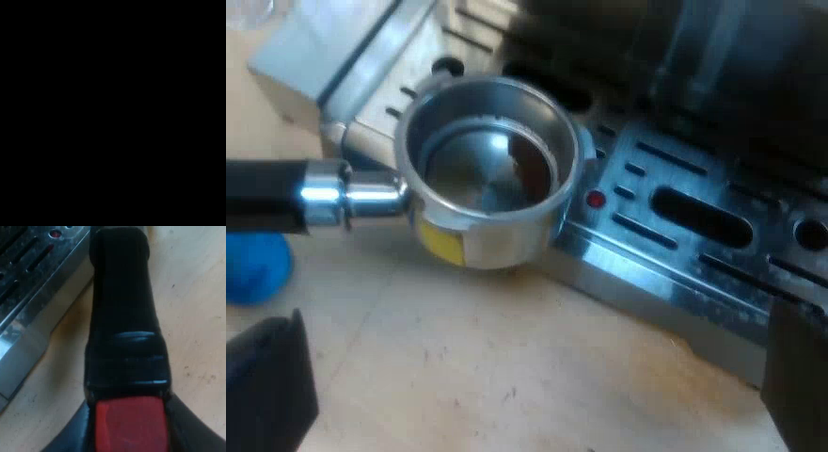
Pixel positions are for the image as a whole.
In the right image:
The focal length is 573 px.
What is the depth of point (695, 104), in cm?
33.1
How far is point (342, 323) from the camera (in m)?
0.33
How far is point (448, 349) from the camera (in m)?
0.33
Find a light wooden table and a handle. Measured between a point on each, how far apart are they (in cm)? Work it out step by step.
Light wooden table: pixel (508, 378), depth: about 32.6 cm
Handle: pixel (264, 193), depth: about 18.6 cm
Gap in the image plane: about 11.9 cm
Depth gap = 32.6 - 18.6 = 14.0 cm
Straight-line distance = sqrt(gap in the image plane^2 + depth gap^2) = sqrt(11.9^2 + 14.0^2) = 18.4 cm
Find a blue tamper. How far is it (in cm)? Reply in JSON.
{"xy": [253, 268], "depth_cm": 32.1}
